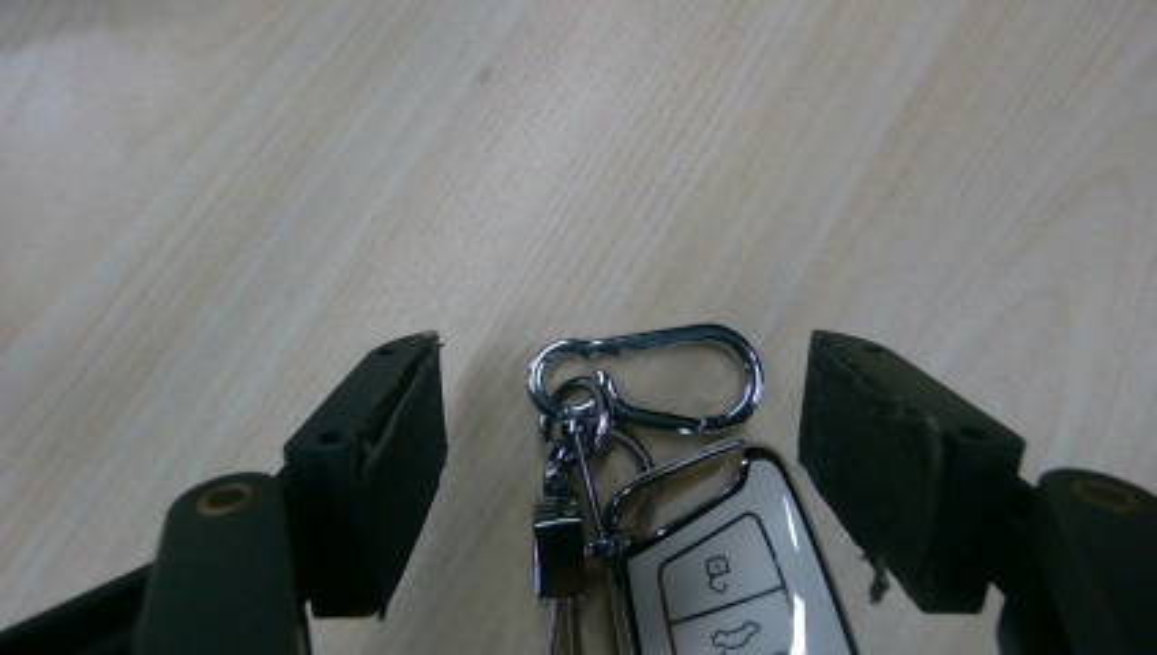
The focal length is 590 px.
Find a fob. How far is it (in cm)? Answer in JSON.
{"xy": [721, 582], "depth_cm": 10.1}
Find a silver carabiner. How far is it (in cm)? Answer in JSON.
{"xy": [697, 334], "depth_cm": 11.9}
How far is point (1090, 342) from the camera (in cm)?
12.2
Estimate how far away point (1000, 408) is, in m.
0.12
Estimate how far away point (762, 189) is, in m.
0.12
